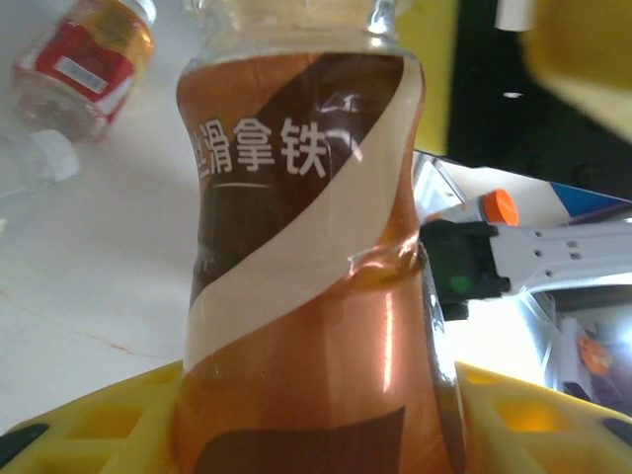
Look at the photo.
The fingertips would draw level with the orange-yellow cap at (x=499, y=206) after a forward move of 37.2 centimeters.
The gripper is lined up with the label at (x=97, y=51) once it moves 14.4 centimeters left and 7.2 centimeters up.
Laterally, the orange-yellow cap at (x=499, y=206) lies away from the gripper tips by 21.8 centimeters right.
To face the brown bottle head-on, the hand should translate 0.1 centimeters left and 2.6 centimeters up.
